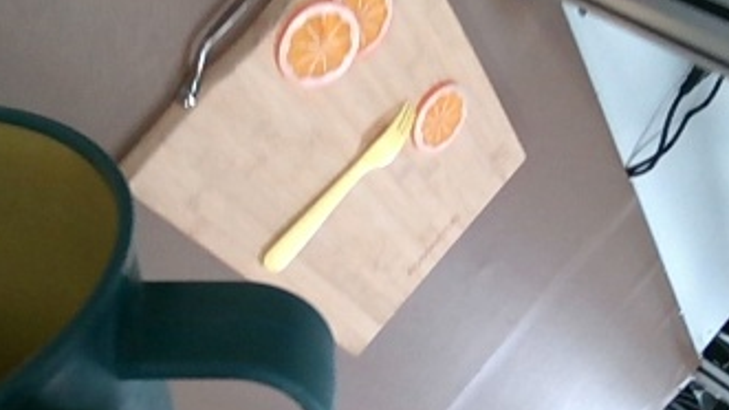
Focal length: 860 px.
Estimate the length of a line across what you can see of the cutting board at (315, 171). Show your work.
Real size ~ 23.6 cm
Endpoints: (233, 265), (455, 15)
Size in the image = sqrt((455 - 233)**2 + (265 - 15)**2) = 334 px
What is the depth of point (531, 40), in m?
0.712
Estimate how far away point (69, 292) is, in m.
0.147
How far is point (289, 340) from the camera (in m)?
0.124
